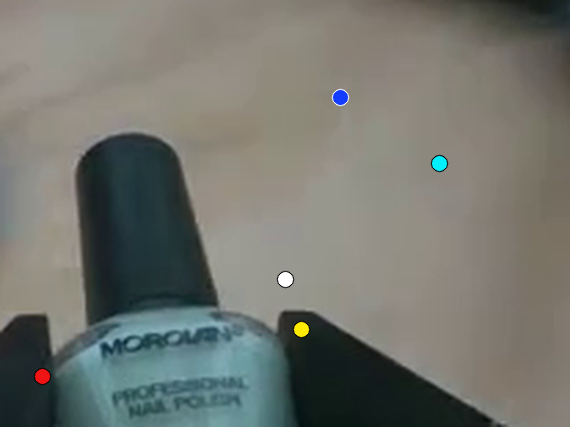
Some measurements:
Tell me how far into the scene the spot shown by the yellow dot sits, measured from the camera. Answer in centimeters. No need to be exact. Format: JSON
{"estimate_cm": 10}
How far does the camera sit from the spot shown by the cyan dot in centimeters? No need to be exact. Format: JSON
{"estimate_cm": 40}
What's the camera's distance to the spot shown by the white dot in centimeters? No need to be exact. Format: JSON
{"estimate_cm": 29}
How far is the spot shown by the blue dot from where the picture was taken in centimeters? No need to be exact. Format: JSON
{"estimate_cm": 41}
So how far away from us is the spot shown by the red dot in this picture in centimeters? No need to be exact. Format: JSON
{"estimate_cm": 9}
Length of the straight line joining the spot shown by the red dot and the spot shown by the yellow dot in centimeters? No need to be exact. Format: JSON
{"estimate_cm": 3}
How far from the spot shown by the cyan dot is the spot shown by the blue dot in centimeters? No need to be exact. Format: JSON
{"estimate_cm": 5}
